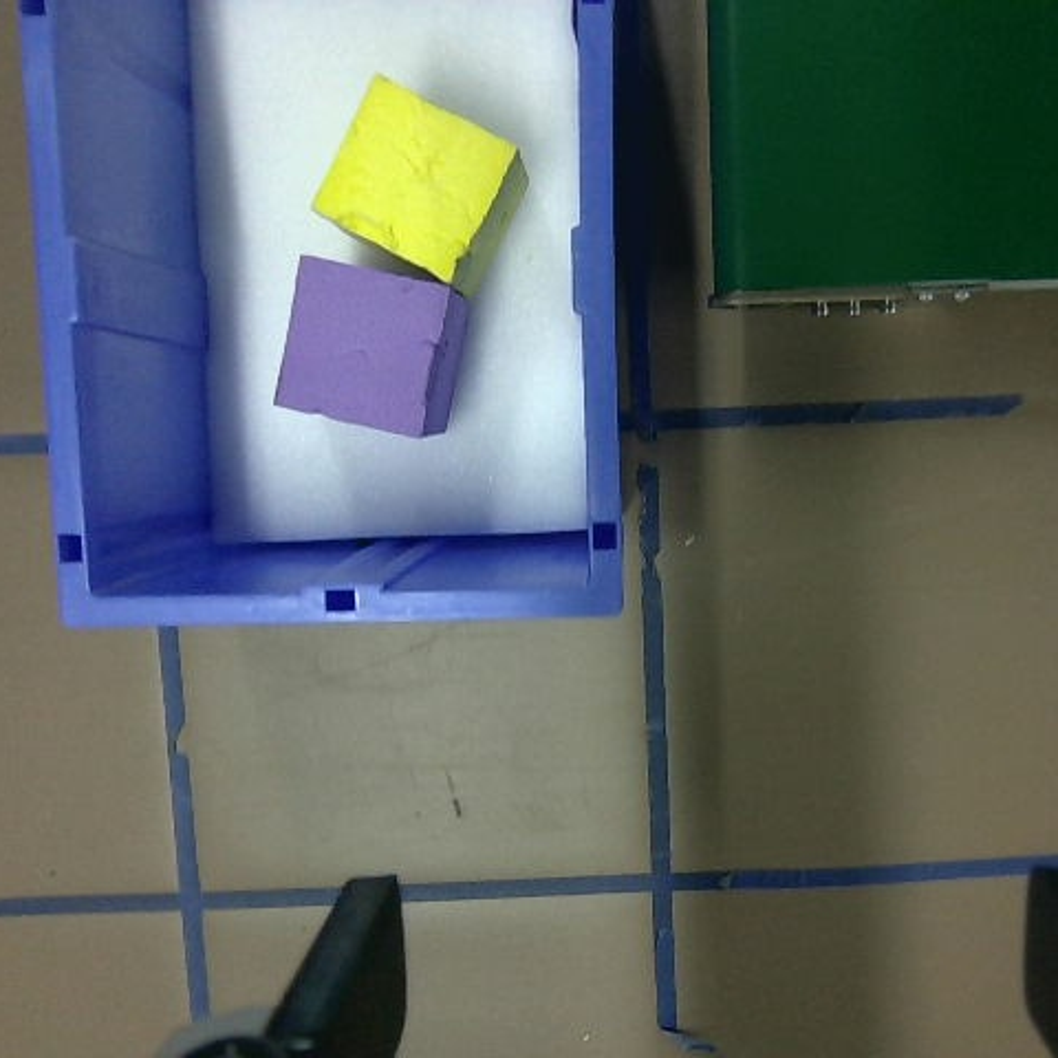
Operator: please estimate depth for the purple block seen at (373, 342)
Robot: I'd estimate 39.8 centimeters.
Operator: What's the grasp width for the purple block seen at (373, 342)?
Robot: 6.6 centimeters wide.
